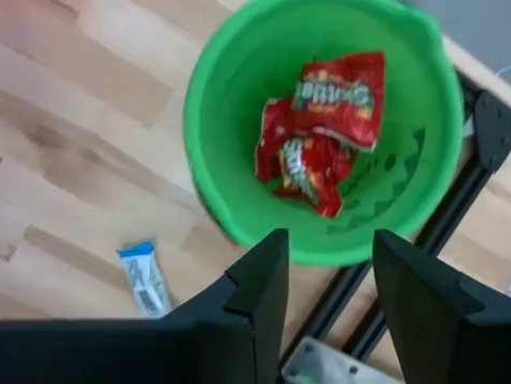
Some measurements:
sideways offset the round green plastic bucket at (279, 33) vs gripper
Give it in cm.
Answer:
left: 2.9
Please report the up or down distance, in the wrist camera image, between the gripper's pointing line and the red candy packet at (338, 100). Give it in cm.
Answer:
up: 2.8
Tell me how far into the scene the round green plastic bucket sits, measured from the camera. Give it in cm. Number only.
Answer:
22.5
From what the wrist cam shows, up or down to be dead-on the round green plastic bucket?
Answer:
up
Still short of the red candy packet at (338, 100) after the jaws advance 30 cm straight ahead?
Answer:
no
